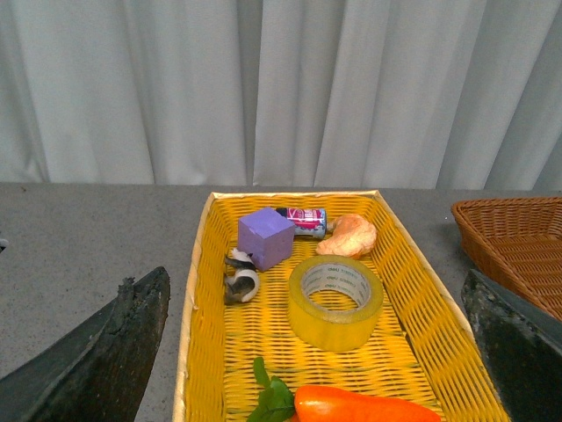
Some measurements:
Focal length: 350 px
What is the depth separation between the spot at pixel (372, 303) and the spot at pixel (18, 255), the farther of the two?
120 mm
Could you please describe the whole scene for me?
A yellow, basket-like tray sits on a grey surface in front of a pale curtain, with part of a brown basket at the right edge. In the tray are a roll of yellowish tape, a purple cube, a small purple cylinder with a label, a light orange-brown item that looks like a piece of chicken, a small grey and dark object, and an orange carrot with a green top. Dark gripper fingers show at the left and right sides of the picture.
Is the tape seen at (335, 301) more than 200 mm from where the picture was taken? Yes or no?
Yes
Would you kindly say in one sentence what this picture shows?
The picture shows a gripper's view of a yellow tray holding several objects, including a roll of tape, a purple cube and a carrot, on a grey surface.
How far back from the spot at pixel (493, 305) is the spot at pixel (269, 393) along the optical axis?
209 mm
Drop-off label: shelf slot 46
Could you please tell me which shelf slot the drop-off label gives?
The label gives shelf slot 46.
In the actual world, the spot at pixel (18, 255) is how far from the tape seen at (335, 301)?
461 mm
